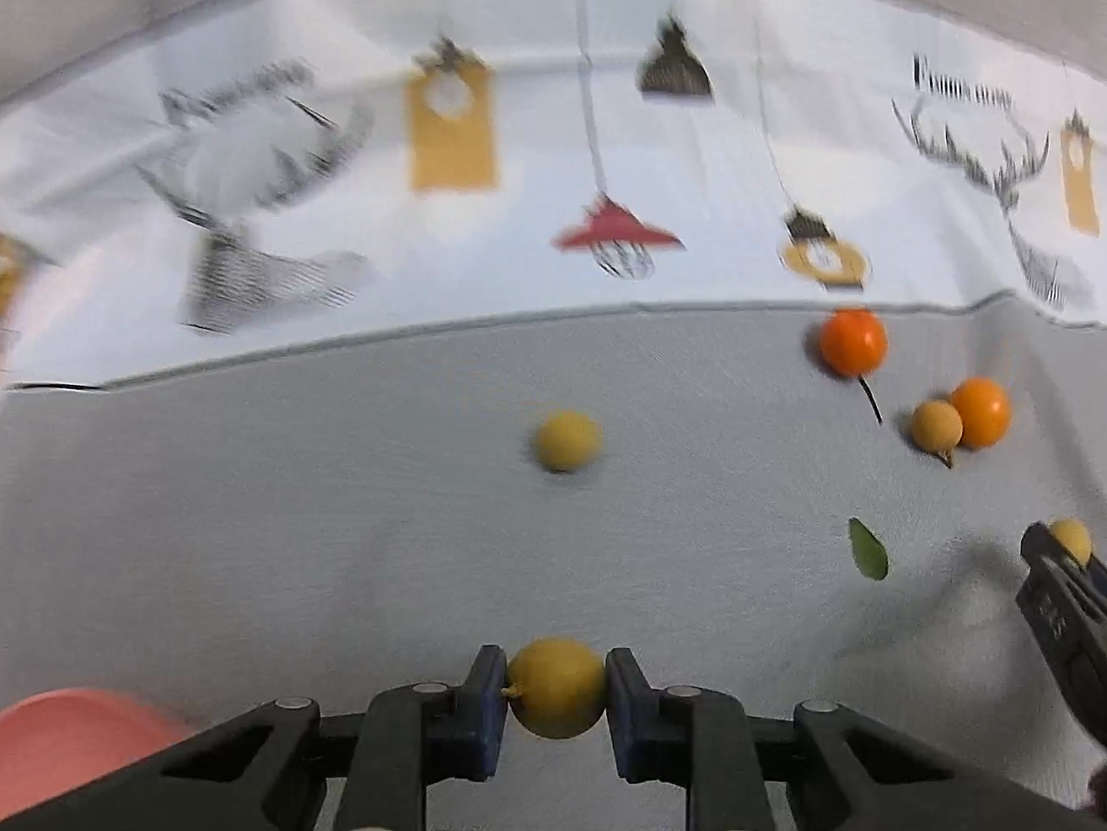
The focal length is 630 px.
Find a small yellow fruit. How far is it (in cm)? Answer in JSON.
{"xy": [557, 687], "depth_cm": 12.4}
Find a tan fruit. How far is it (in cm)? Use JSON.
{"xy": [935, 424], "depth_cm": 29.2}
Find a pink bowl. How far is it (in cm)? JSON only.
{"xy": [45, 755], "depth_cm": 18.9}
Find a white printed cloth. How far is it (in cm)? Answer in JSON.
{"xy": [542, 200], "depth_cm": 38.1}
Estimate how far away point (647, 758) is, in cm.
9.6
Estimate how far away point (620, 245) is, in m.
0.366
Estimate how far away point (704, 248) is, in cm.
36.9
